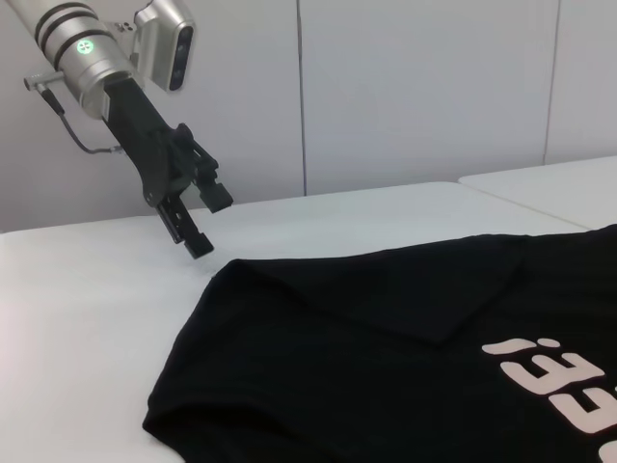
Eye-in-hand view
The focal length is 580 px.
Say whether the surface at (116, 447) is located less than 69 cm from the camera that shot this. Answer yes or no. Answer: yes
Is the surface at (9, 75) more than 130 cm from where the picture was taken? Answer yes or no. Answer: no
What's the distance from my viewpoint to the surface at (122, 305)? Use a full sentence. Answer: The distance between the lens and the surface at (122, 305) is 46.0 cm.
What's the distance from my viewpoint to the surface at (545, 43)? Use a full sentence. Answer: The distance from the camera to the surface at (545, 43) is 87.6 cm.
Roughly how far is the surface at (567, 435) from the surface at (122, 305) in the actual scene? Use a full sentence. Answer: The straight-line distance between the surface at (567, 435) and the surface at (122, 305) is 32.6 cm.
Can you tell how much farther the camera is from the surface at (504, 258) than from the surface at (567, 435)? Use a full sentence. Answer: Along the optical axis, the surface at (504, 258) is offset behind the surface at (567, 435) by 23.0 cm.
